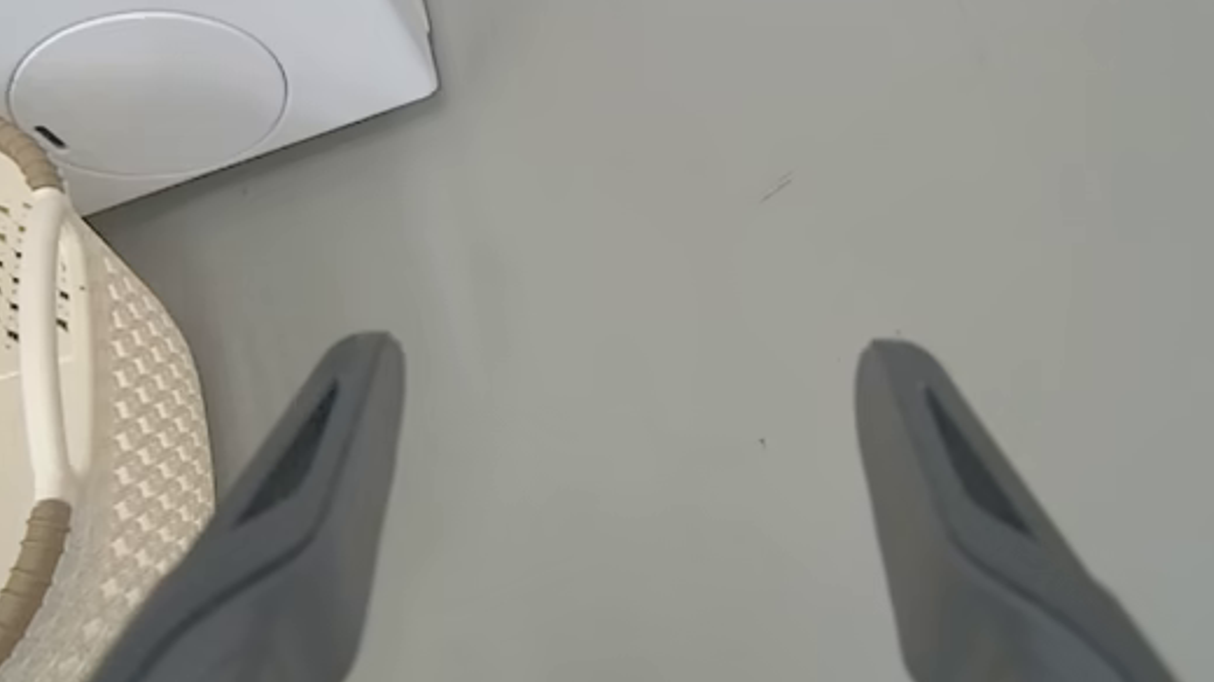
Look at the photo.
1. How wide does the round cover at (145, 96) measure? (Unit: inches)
4.1 inches.
